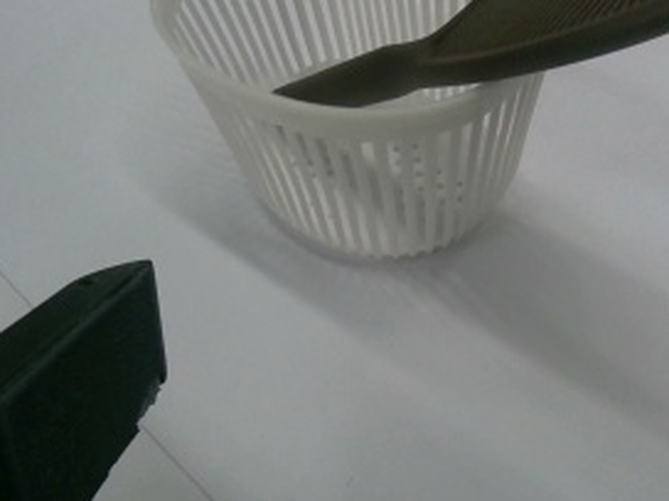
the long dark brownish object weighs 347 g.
**What's the depth of the comb seen at (544,20) in this frame? Report lengths in centimeters. Number only.**
12.8

**How far does the camera sit from pixel (35,212)? Report lengths in centimeters. Number only.**
27.5

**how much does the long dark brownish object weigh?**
it weighs 347 g.

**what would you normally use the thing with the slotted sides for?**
it's normally used for holding or storing small items.

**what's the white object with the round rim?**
it's a white plastic basket with slotted sides.

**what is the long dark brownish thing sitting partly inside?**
in the white basket

